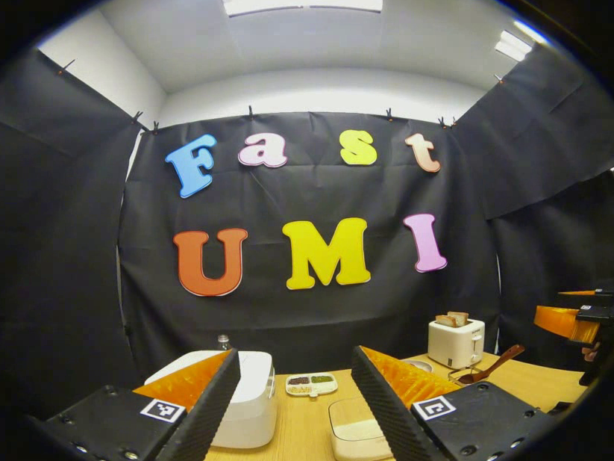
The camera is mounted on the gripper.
Tell me how far it is between the holder seen at x=454, y=376 and the divided dish seen at x=312, y=383. [mm] Format: JSON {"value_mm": 464}
Tell me the distance from the viewpoint to the divided dish seen at x=312, y=383. [mm] Format: JSON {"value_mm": 616}
Distance from the bottle seen at x=224, y=343 to the white rice cooker seen at x=256, y=413, in mm? Format: JSON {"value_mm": 313}
How far is the bottle seen at x=224, y=343 from me, looking through this camera, in mm? Format: JSON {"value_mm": 556}
Give me the depth of the white rice cooker seen at x=256, y=413. [mm] Format: JSON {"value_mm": 276}
Say whether the point at x=476, y=262 sits closer to the lens than the holder seen at x=454, y=376 does. Format: JSON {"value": false}
